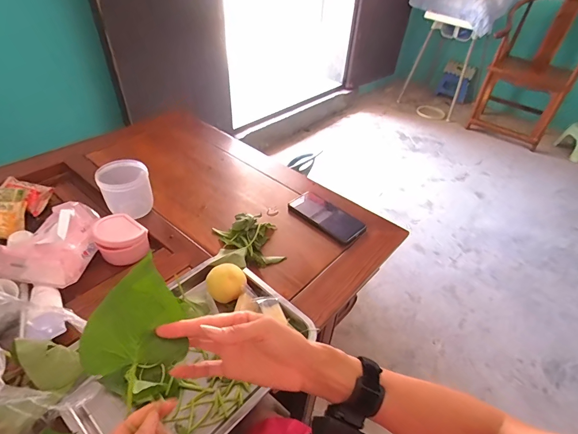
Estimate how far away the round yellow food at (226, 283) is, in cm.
55.5
